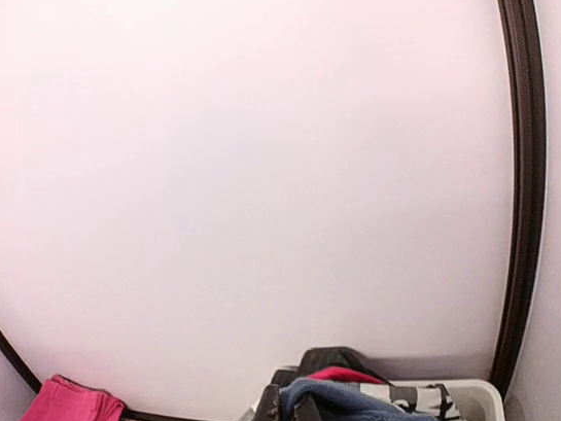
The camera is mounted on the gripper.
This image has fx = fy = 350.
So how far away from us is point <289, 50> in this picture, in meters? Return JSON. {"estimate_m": 0.335}
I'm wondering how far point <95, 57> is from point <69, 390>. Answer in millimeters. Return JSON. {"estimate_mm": 789}
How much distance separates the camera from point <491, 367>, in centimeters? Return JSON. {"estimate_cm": 46.5}
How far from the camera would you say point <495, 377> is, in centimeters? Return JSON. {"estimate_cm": 44.8}
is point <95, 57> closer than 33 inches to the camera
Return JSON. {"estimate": true}
